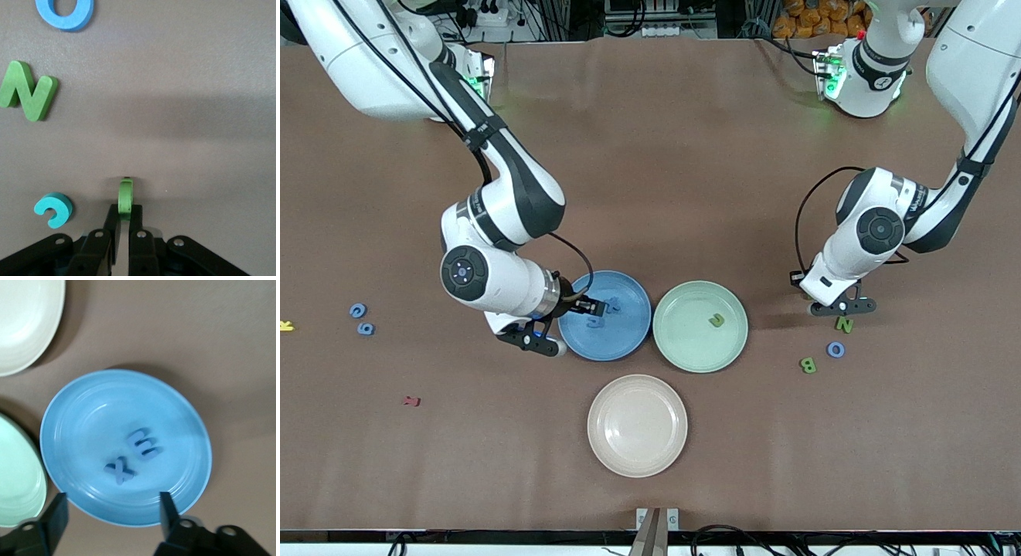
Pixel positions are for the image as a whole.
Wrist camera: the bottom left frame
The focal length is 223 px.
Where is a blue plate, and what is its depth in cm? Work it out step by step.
Position in the image: (184, 429)
Edges: (64, 386), (188, 509)
Span in the image = sqrt((188 - 64)^2 + (509 - 386)^2) = 175 px
True span ≈ 19.7 cm
Depth = focal length * true span / span in the image = 223 * 19.7 / 175 = 25.1 cm
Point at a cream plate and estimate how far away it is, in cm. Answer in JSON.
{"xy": [0, 321], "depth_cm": 25.5}
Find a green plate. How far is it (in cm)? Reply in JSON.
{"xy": [12, 452], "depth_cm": 32.0}
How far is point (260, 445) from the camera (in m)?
0.241
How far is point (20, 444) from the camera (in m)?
0.305
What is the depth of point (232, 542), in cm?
9.6
